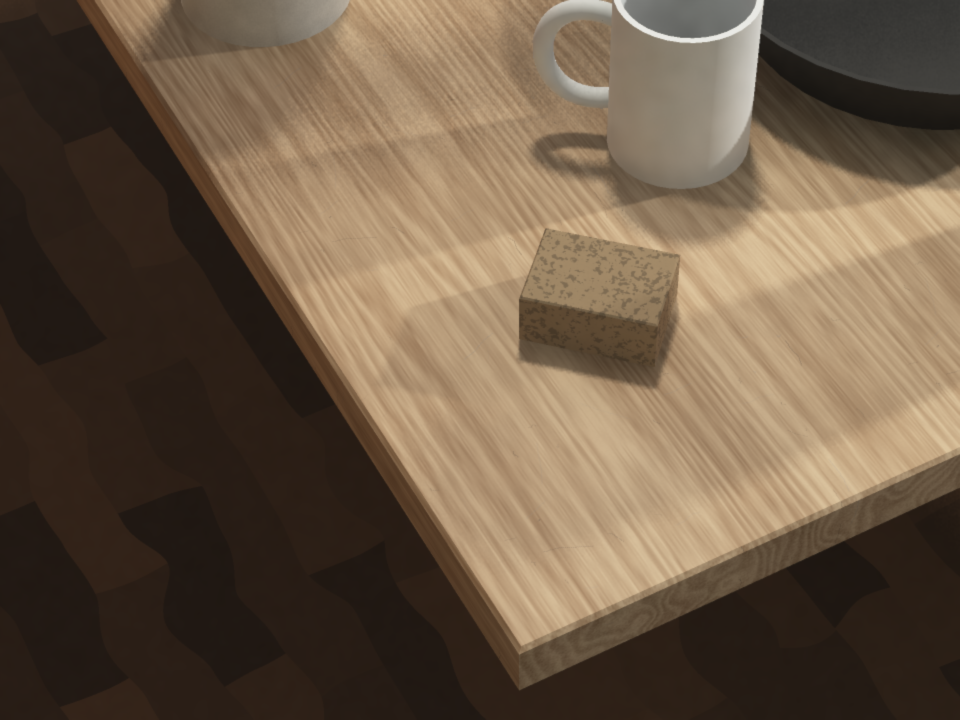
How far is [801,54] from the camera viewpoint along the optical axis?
3.536 feet

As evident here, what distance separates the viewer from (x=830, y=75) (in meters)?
1.078

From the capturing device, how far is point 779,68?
1122 mm

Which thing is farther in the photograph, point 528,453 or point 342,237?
point 342,237

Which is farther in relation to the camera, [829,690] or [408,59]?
[829,690]

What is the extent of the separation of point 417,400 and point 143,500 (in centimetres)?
94.9

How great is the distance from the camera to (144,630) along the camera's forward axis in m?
1.826

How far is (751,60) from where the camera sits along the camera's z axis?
41.16 inches

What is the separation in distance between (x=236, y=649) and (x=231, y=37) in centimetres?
77.0

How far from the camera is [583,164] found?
1.096 meters

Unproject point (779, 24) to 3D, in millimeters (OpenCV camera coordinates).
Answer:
(150, -168, 1154)

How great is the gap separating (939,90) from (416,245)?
25.1cm

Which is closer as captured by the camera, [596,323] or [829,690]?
[596,323]

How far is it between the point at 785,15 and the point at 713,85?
139 millimetres

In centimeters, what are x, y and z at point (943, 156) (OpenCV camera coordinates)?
(22.0, -9.7, 109.6)

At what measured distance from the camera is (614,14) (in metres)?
1.039

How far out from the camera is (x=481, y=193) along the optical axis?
108.4 cm
